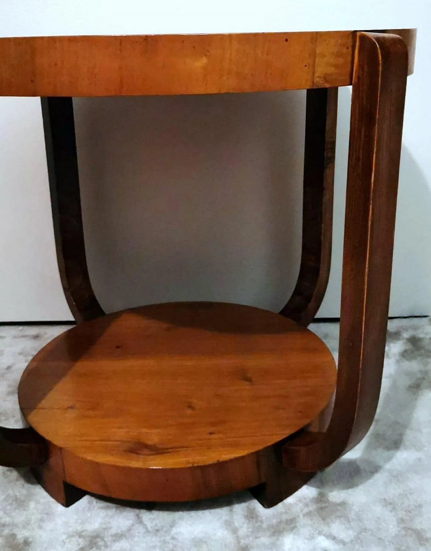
Tell me the distance from the viewpoint to the wooden foot at (277,479).
Answer: 961 millimeters
Quick one: the spot at (407,438) nearer the lens than the spot at (208,17)?
Answer: yes
Give the depth of the circular wooden shelf at (175,397) relative to the camera.
Answer: 1029 millimeters
Which has the larger depth value, the spot at (153,416) or the spot at (409,397)?
Answer: the spot at (409,397)
